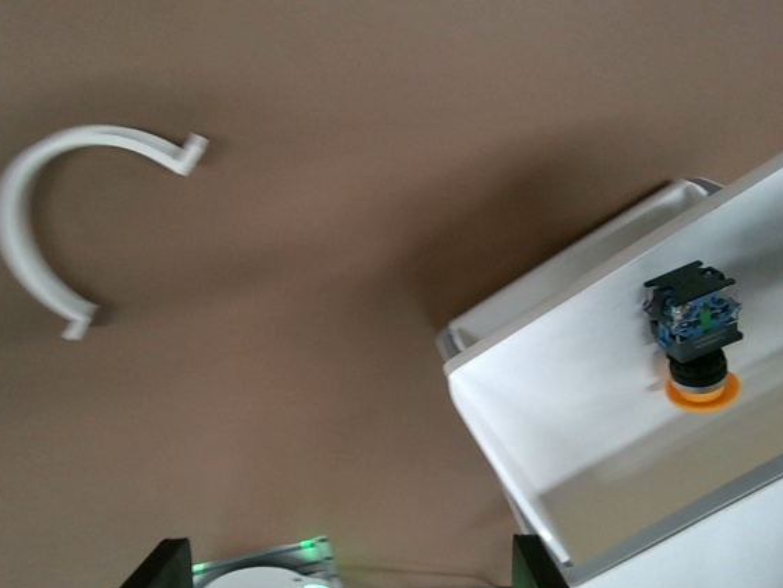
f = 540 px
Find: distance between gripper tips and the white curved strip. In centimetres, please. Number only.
37.8
